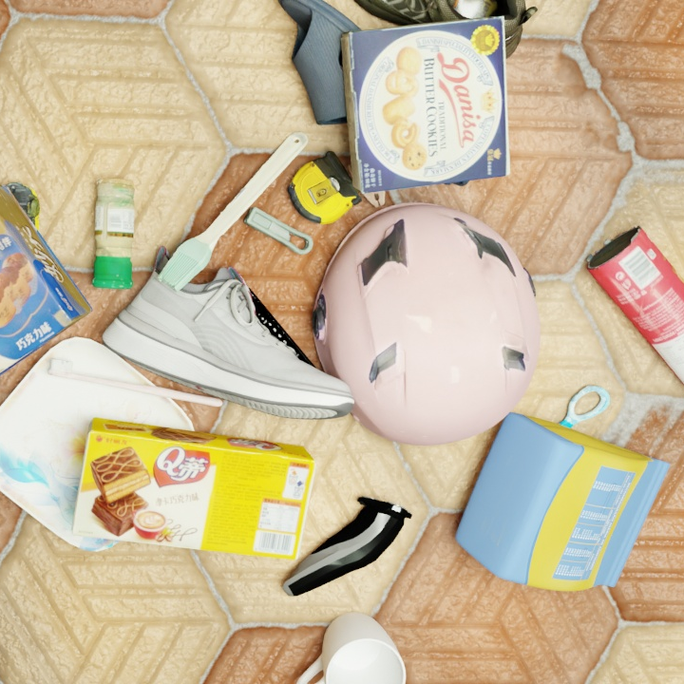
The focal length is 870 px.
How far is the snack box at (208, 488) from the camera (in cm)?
88.8
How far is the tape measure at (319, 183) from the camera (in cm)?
89.9
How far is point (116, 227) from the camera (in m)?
0.87
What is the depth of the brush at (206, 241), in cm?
88.0
